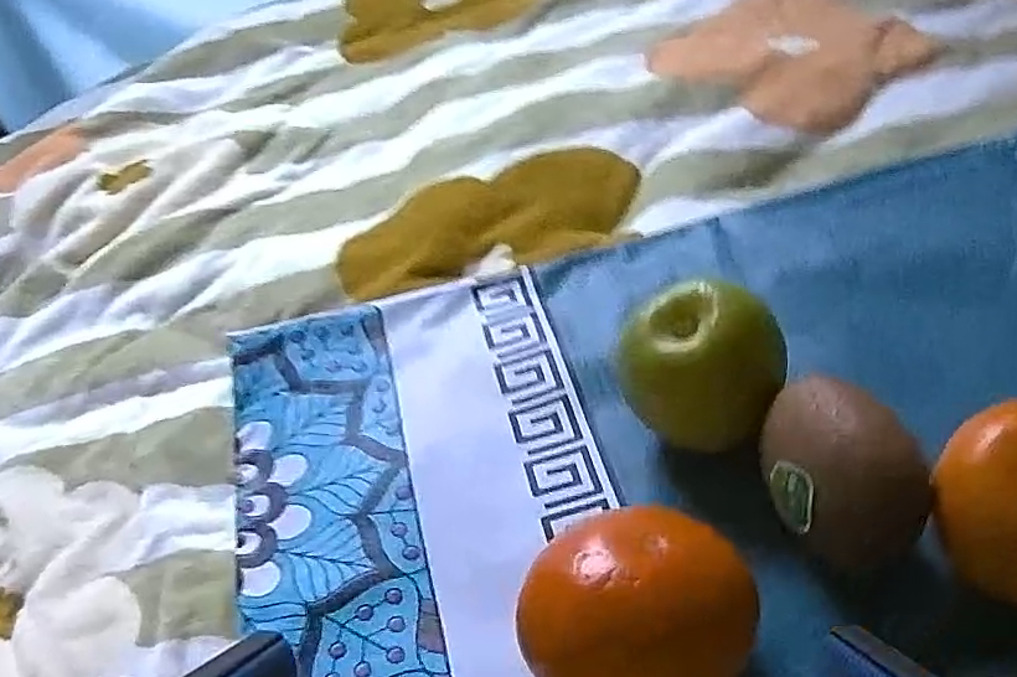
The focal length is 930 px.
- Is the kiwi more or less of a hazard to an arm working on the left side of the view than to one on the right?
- Less.
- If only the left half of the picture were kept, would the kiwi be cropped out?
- Yes.
